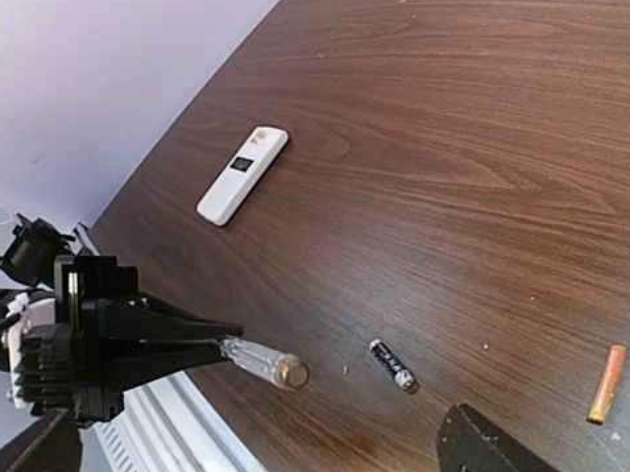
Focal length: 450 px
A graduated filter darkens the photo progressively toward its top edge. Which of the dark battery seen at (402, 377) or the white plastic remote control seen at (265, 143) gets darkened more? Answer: the white plastic remote control
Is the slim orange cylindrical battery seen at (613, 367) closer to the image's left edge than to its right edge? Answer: no
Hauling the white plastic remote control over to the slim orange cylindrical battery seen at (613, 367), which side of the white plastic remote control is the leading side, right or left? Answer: right
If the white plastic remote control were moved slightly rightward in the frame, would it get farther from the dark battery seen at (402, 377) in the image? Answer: no
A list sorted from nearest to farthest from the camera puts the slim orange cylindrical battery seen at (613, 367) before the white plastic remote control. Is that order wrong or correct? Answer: correct
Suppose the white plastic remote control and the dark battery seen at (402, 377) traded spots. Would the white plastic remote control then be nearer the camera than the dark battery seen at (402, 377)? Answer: yes
